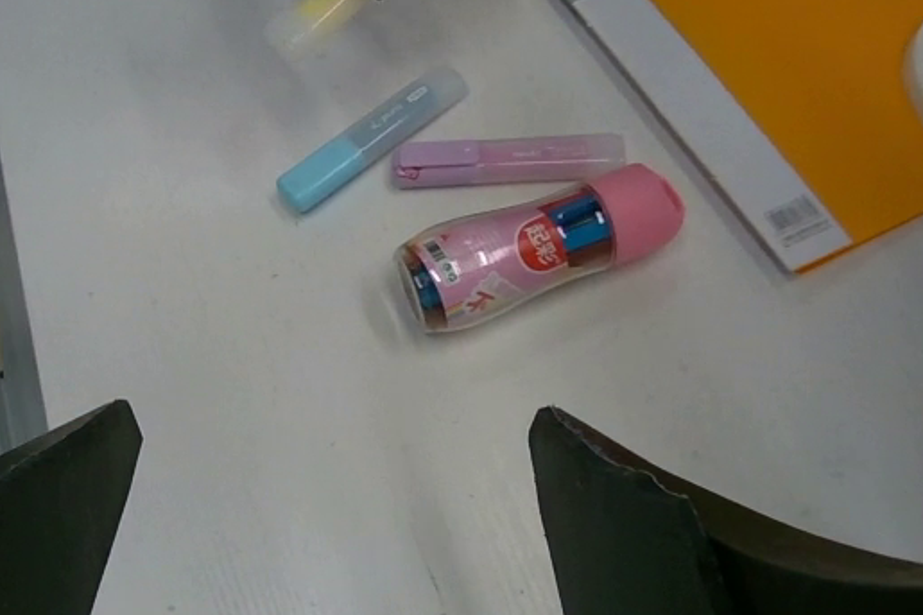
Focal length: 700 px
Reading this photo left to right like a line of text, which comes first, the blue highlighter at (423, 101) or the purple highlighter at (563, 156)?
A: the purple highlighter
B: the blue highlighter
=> B: the blue highlighter
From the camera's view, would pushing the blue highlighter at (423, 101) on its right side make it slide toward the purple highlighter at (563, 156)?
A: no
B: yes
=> A: no
